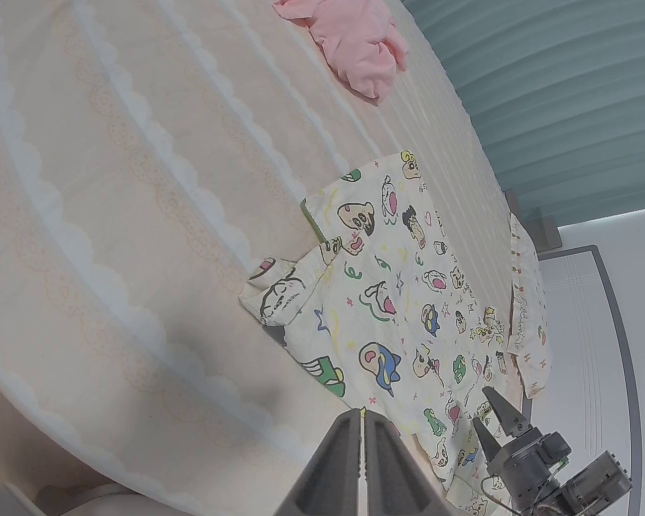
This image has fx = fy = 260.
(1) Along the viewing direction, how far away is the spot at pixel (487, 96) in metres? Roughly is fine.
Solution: ~1.11 m.
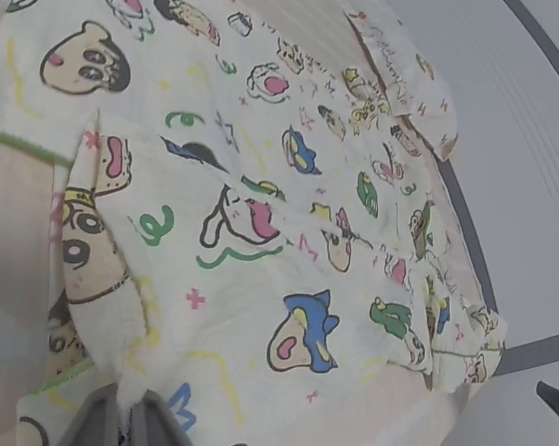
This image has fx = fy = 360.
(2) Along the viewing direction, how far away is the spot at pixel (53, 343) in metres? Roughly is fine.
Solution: ~0.09 m.
